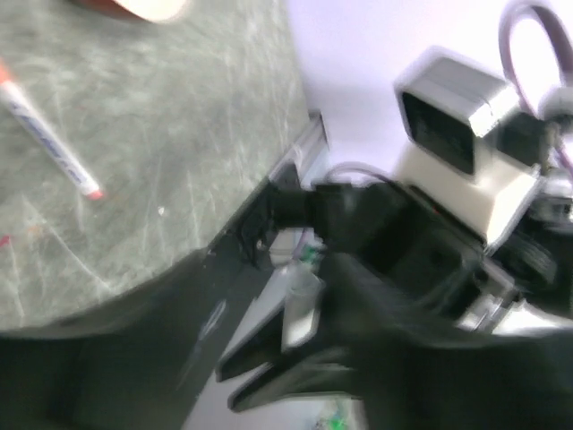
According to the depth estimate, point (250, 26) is forty-eight centimetres from the camera.
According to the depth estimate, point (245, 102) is forty-seven centimetres from the camera.
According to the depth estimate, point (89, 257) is twenty-seven centimetres from the camera.
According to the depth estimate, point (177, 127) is thirty-six centimetres from the camera.
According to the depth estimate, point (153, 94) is thirty-three centimetres from the camera.
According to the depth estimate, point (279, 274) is fifty-six centimetres from the camera.
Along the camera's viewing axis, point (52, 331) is six centimetres out.
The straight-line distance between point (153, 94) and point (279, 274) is thirty-three centimetres.
